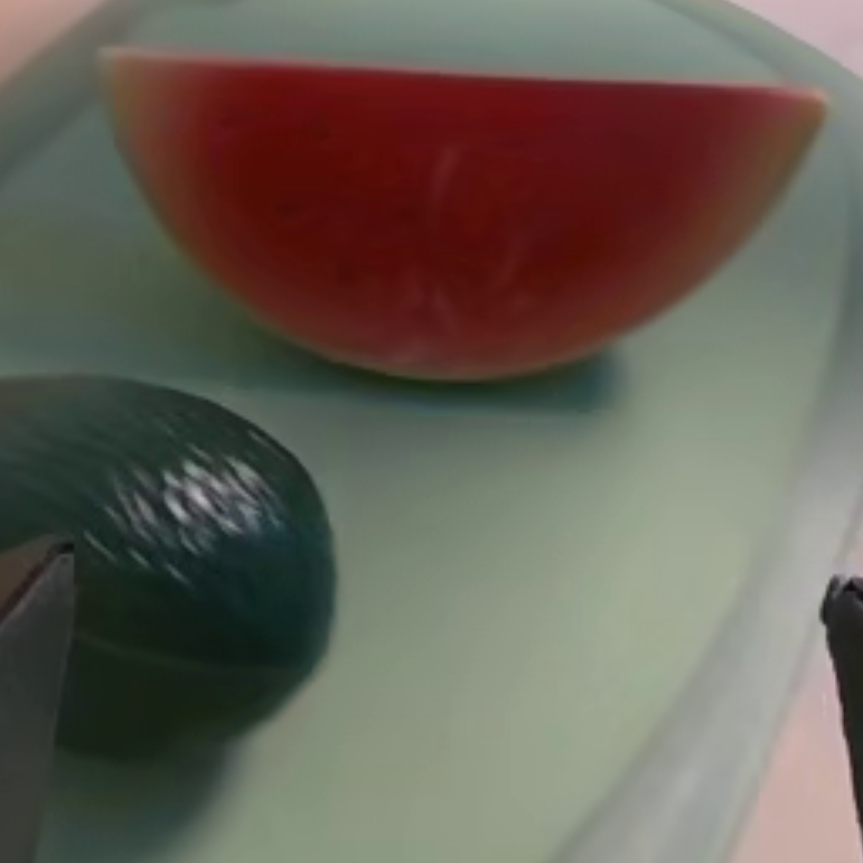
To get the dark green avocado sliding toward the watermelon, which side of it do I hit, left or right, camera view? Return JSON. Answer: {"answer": "left"}
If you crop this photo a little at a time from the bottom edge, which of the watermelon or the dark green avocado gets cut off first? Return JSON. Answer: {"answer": "the dark green avocado"}
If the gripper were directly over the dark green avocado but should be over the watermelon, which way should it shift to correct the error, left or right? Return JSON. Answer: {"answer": "right"}
